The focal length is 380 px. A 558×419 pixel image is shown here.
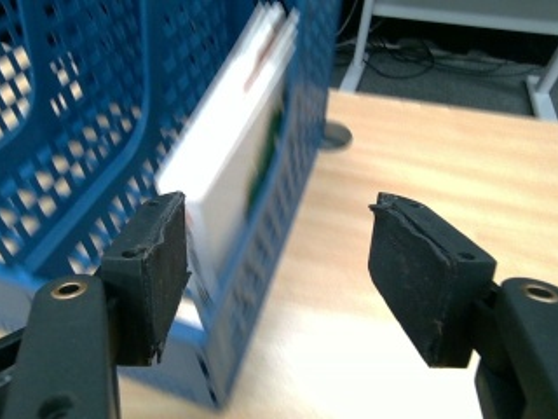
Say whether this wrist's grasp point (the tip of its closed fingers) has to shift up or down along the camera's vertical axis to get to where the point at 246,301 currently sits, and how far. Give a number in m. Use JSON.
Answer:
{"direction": "down", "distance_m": 0.040}

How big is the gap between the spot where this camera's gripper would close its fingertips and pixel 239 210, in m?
0.056

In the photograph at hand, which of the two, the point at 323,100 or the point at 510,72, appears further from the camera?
the point at 510,72

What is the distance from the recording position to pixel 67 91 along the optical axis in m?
0.252

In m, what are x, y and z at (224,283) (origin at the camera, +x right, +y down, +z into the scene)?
(-0.023, 0.030, 0.155)

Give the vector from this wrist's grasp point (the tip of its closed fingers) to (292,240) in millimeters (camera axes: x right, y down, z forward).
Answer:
(9, 16, 166)

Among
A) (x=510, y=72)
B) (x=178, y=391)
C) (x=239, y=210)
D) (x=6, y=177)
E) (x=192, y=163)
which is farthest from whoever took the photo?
(x=510, y=72)

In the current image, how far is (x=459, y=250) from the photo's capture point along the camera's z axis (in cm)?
7.7

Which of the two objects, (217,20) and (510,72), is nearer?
(217,20)

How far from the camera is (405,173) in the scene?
328 mm

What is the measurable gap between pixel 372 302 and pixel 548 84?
1641 millimetres

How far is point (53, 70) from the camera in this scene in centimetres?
23.5

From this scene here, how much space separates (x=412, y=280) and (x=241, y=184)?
0.299ft

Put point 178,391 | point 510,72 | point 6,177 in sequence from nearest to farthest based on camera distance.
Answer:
point 178,391
point 6,177
point 510,72

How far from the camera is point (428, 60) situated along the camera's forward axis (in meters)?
1.787

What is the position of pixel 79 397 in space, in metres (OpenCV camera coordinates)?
(-0.025, 0.023, 0.045)

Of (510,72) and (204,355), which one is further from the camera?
(510,72)

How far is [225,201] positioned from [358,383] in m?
0.135

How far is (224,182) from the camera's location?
0.144 metres

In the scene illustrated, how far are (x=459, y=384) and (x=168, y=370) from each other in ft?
0.516

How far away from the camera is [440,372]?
0.718ft

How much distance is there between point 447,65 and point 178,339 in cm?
192.2

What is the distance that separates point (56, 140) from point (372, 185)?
243 millimetres

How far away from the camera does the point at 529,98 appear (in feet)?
5.128

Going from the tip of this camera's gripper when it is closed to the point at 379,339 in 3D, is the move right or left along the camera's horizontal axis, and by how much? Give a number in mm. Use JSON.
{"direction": "right", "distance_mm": 59}

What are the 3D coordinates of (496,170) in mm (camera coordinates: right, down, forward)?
(182, -33, 333)

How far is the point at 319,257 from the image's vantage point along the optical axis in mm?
269
